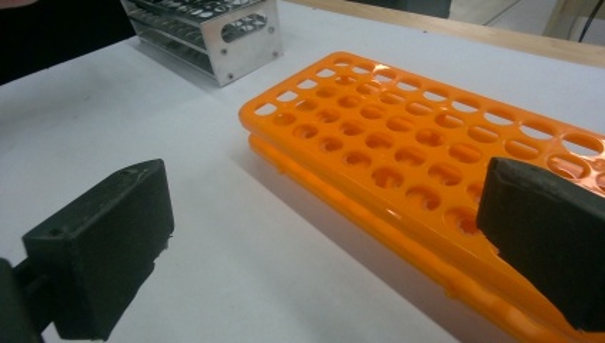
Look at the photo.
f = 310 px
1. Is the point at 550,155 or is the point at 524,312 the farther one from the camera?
The point at 550,155.
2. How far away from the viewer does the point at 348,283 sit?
18.5 centimetres.
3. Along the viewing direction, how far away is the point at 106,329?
6.2 centimetres.
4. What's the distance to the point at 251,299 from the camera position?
18.5 centimetres.
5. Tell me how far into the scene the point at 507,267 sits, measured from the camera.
13.2 centimetres.
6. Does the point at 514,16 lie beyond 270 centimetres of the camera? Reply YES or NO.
NO.
